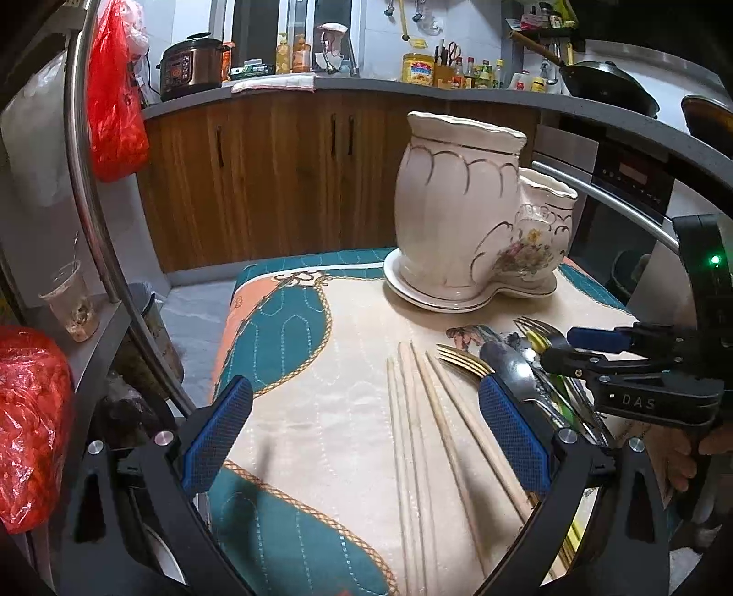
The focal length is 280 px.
Along the camera's viewing axis, the surface at 465,441 is 142 mm out.
The depth of the surface at 333,175 minus the depth of the surface at 278,374 comes out to 786 mm.
Seen from the camera, the chopsticks seen at 440,422 lie at a depth of 150 mm.
As far as I can tell, the surface at 131,321 is 318 mm from the camera.
